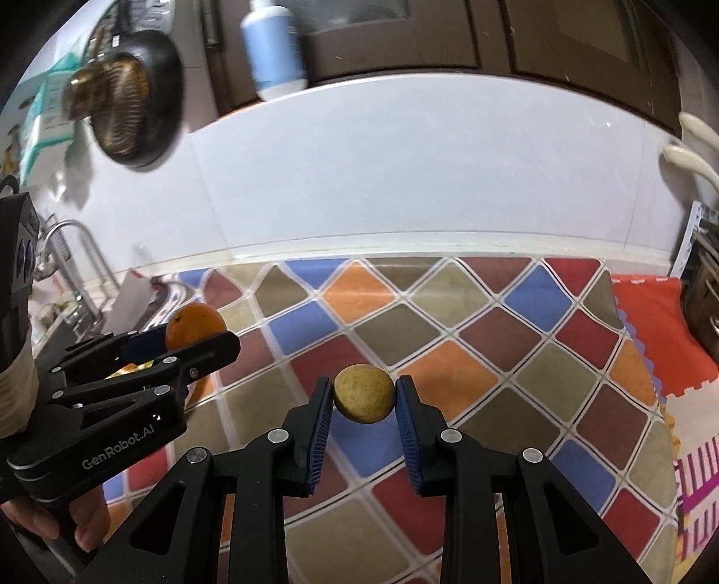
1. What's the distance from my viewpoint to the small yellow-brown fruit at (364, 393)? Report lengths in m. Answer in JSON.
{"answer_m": 0.108}
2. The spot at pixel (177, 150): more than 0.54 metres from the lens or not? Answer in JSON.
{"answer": false}
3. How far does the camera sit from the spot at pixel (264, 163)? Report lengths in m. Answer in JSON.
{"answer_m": 0.286}
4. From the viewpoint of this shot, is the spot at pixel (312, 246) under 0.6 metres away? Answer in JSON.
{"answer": true}
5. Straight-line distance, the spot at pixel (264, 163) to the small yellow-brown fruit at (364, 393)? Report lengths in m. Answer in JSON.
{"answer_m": 0.299}
